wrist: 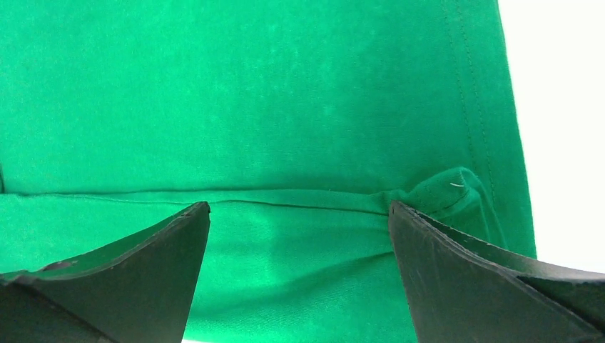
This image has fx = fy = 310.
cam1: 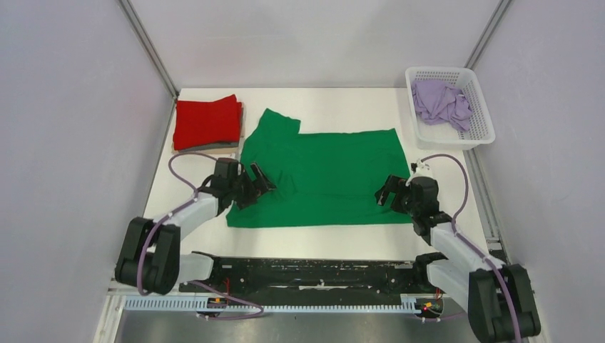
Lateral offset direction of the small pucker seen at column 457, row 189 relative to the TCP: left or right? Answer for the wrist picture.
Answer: right
